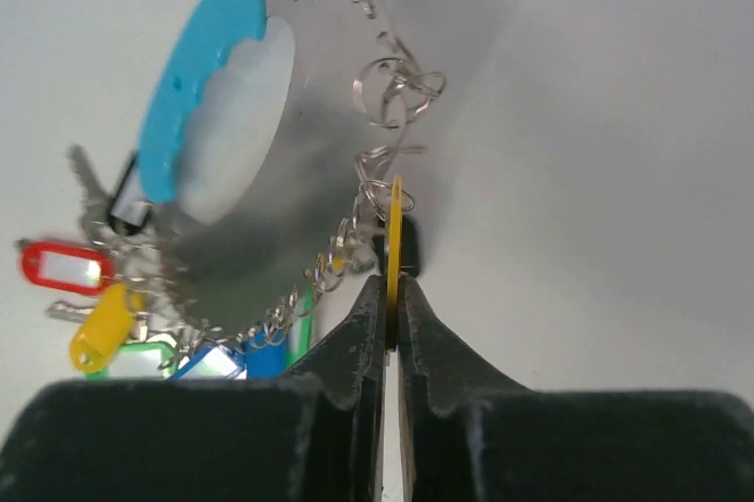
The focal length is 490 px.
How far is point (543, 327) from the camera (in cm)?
24.3
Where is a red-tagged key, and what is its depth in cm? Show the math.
Location: (66, 268)
Edge pixels: (21, 258), (111, 276)
Size in pixels = √((111 - 21)² + (276 - 258)²) = 92 px
Real size ≈ 4.8 cm
Distance = focal length × real size / size in pixels = 490 × 4.8 / 92 = 25.6 cm
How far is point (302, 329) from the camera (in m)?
0.244
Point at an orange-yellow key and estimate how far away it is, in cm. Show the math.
Location: (104, 331)
Edge pixels: (78, 369), (130, 293)
Size in pixels = √((130 - 78)² + (369 - 293)²) = 92 px
Real size ≈ 4.5 cm
Distance = focal length × real size / size in pixels = 490 × 4.5 / 92 = 24.0 cm
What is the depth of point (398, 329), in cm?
10.3
